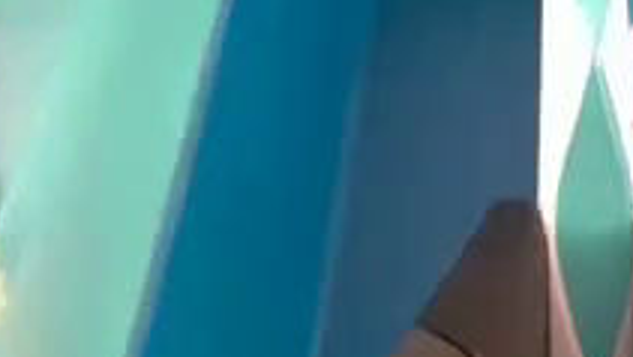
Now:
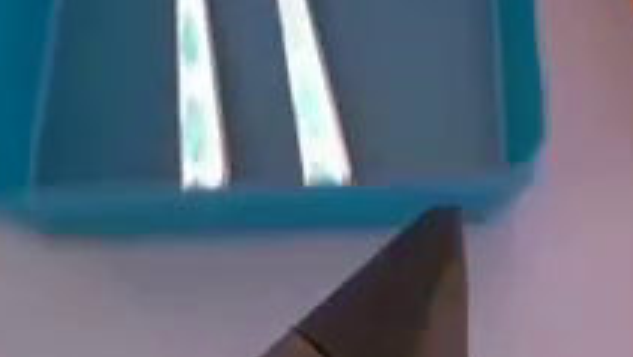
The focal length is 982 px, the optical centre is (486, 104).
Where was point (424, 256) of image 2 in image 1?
on the gripper
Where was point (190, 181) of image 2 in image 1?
out of view
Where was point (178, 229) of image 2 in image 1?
out of view
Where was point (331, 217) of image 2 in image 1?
out of view
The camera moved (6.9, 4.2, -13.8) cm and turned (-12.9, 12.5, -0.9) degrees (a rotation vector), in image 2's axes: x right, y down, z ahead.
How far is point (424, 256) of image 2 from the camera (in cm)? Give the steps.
Same point in image 1: it moves with the camera, so can't triangulate
Estimated depth ≈ 9.1 cm
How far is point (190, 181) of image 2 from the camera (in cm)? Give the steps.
Same point in image 1: out of view, so can't triangulate
Estimated depth ≈ 33.4 cm
